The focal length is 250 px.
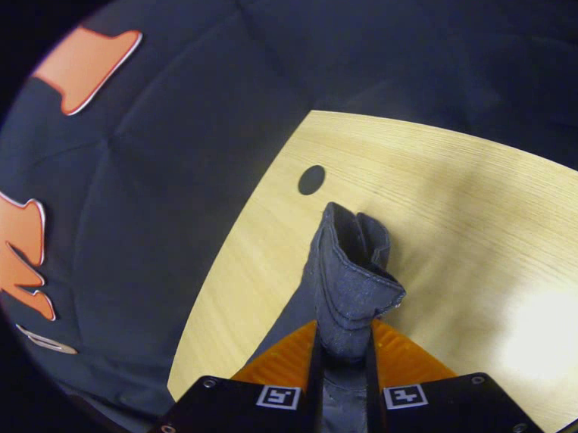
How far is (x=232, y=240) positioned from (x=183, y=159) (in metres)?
0.208

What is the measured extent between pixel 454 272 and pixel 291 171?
1.109ft

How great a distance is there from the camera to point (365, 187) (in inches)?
12.04

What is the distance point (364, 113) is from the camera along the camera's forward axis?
0.563 m

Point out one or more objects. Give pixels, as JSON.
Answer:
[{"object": "jeans", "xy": [349, 284]}]

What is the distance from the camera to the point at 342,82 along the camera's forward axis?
47.9cm

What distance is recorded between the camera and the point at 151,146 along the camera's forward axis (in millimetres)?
343

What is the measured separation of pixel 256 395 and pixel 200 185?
42.6cm

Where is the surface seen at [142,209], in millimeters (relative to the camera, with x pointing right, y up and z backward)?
(-267, 16, -380)

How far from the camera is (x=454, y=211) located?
0.207 metres

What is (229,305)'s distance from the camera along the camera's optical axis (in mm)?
420

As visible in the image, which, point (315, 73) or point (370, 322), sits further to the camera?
point (315, 73)

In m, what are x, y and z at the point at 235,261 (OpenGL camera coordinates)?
(-0.106, -0.097, -0.456)

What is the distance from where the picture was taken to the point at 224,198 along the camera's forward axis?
0.480 meters

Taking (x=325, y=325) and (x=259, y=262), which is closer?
(x=325, y=325)

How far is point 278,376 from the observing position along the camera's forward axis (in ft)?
0.258

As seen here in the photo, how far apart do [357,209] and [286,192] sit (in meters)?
0.158

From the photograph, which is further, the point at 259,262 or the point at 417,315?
the point at 259,262
